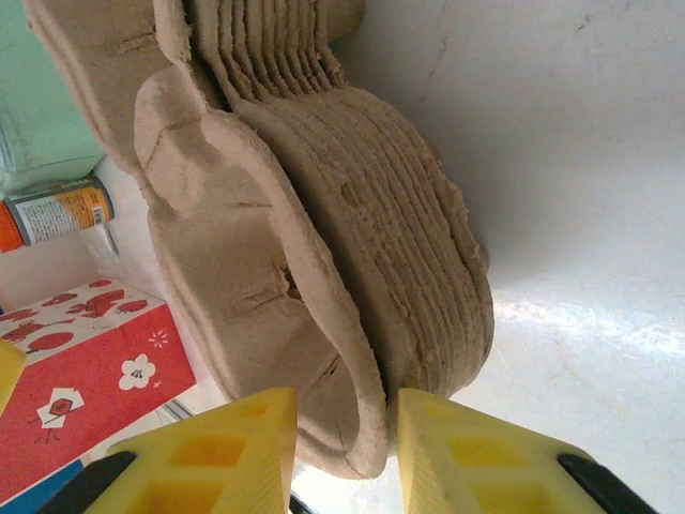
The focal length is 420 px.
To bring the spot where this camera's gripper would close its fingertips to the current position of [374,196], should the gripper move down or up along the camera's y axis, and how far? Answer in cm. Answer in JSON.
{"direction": "up", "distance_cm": 4.8}

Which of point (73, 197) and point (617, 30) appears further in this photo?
point (73, 197)

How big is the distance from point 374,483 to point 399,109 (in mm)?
243

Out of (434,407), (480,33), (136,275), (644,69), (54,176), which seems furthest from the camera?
(136,275)

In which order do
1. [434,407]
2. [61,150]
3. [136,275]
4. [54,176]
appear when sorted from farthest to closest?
[136,275] > [54,176] > [61,150] > [434,407]

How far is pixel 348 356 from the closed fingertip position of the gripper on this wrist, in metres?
0.011

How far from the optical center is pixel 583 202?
0.418 ft

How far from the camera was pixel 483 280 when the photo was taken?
0.402 feet

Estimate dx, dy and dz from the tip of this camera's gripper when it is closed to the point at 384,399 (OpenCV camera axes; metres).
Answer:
(0.009, 0.000, 0.004)

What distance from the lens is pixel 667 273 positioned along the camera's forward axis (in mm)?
118

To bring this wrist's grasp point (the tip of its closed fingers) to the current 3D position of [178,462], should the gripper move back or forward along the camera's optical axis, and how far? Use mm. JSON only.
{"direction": "back", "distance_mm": 29}

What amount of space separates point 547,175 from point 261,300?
4.37 inches

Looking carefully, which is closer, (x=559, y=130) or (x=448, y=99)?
(x=559, y=130)

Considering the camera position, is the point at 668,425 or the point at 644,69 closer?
the point at 644,69

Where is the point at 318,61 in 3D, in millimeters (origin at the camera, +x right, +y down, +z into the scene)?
(-7, -60, 129)

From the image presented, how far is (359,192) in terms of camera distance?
9.9cm

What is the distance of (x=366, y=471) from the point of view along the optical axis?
0.104 m

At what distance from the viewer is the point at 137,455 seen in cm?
6.3

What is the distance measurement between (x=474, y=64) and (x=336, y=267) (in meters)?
0.087

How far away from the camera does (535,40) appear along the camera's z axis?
12.0 cm

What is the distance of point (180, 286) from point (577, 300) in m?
0.141

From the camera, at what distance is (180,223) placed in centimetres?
15.7

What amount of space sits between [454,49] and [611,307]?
0.320ft

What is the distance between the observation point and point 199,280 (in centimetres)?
15.9

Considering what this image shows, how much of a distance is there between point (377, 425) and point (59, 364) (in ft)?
1.305

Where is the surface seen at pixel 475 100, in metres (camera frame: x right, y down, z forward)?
(0.045, -0.052, 0.139)

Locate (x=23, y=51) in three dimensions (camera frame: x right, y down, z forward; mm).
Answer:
(-244, -158, 321)
